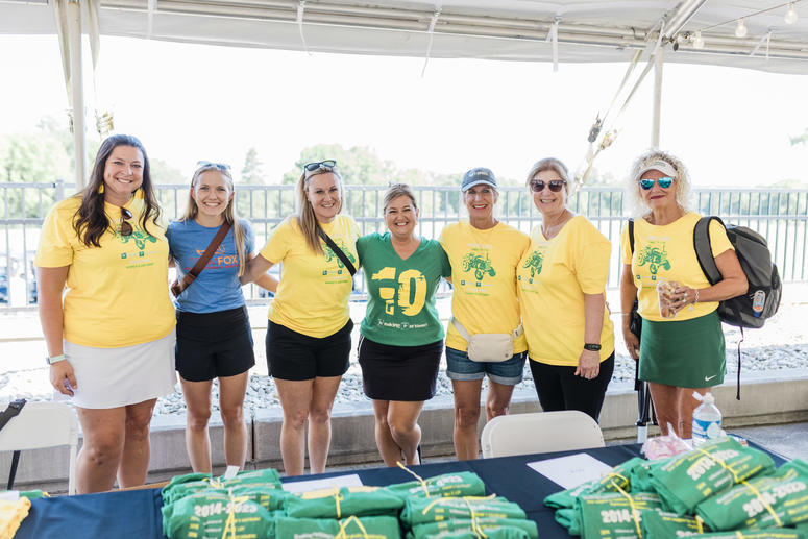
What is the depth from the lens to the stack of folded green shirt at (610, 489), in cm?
146.9
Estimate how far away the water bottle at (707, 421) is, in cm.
185.5
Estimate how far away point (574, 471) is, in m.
1.787
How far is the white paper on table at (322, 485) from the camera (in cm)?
167.6
